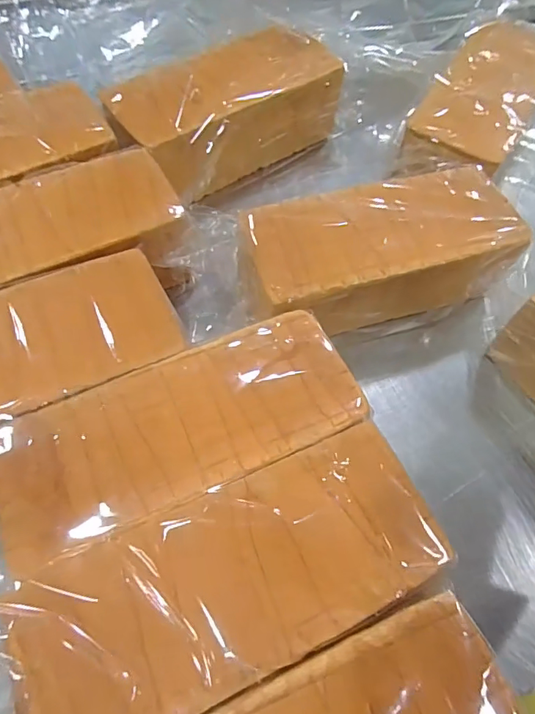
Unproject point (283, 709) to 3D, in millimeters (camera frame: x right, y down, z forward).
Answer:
(12, 255, 343)

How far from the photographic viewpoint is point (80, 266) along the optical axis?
0.50m

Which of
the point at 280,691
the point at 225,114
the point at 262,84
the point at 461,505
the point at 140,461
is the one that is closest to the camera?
the point at 280,691

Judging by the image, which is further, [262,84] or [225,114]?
[262,84]

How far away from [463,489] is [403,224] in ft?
1.06

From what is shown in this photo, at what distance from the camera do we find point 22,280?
0.50 m

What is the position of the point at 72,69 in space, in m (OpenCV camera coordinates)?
(-0.332, -0.490, 0.806)

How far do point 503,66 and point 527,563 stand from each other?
0.70 metres

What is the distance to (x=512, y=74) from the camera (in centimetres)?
71.8

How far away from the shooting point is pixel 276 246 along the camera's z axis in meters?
0.54

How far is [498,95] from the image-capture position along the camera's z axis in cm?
68.3

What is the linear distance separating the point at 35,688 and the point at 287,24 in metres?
0.88

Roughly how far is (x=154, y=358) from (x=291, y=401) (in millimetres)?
144

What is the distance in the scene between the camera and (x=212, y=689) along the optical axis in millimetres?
340

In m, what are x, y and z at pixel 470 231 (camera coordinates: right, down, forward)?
(0.248, -0.153, 0.577)

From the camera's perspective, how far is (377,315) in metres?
0.60

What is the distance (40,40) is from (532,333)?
908mm

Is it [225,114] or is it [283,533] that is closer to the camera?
[283,533]

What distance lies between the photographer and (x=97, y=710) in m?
0.33

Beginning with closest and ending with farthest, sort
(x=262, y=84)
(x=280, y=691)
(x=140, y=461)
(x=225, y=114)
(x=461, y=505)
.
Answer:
(x=280, y=691) < (x=140, y=461) < (x=461, y=505) < (x=225, y=114) < (x=262, y=84)

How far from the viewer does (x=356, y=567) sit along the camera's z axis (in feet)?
1.28

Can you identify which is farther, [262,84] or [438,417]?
[262,84]

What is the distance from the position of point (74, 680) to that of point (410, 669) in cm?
24.6
